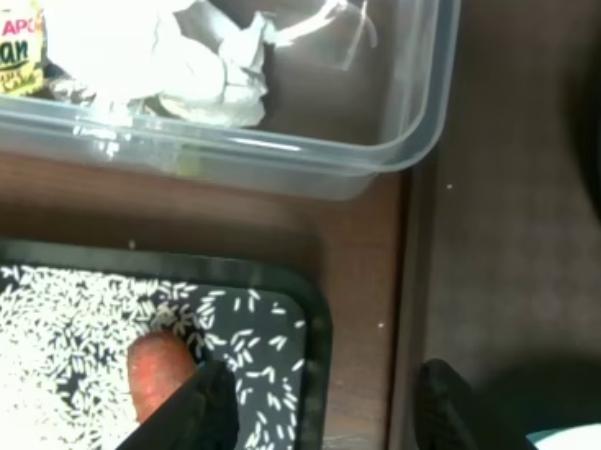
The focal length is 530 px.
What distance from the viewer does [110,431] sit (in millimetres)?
237

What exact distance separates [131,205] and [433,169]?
0.146m

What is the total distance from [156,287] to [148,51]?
0.345 feet

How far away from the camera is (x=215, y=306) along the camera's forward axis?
0.246 meters

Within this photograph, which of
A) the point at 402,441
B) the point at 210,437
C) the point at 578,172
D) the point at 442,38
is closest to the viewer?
the point at 210,437

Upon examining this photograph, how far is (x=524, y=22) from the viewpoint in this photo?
27.0 cm

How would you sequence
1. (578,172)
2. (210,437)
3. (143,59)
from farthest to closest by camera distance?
(578,172) → (143,59) → (210,437)

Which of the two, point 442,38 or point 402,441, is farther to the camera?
point 402,441

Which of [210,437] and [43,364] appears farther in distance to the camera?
[43,364]

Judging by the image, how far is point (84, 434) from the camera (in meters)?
0.237

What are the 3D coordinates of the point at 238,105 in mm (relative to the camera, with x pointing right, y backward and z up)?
(-26, -225, 51)

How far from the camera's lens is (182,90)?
0.213 meters

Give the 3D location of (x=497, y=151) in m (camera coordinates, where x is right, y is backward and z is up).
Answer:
(0.097, -0.258, 0.036)

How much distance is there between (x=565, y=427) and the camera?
23.5cm

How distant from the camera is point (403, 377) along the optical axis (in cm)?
24.0

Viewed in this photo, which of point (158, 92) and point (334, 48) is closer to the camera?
point (158, 92)

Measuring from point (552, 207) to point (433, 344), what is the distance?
8.9cm

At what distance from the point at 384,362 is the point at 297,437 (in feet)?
0.165

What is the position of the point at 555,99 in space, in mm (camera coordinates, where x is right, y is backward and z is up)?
(130, -262, 64)

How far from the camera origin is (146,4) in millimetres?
198

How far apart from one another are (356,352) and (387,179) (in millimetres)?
83

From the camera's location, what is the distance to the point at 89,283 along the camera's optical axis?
0.814ft

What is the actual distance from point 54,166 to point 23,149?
18 millimetres
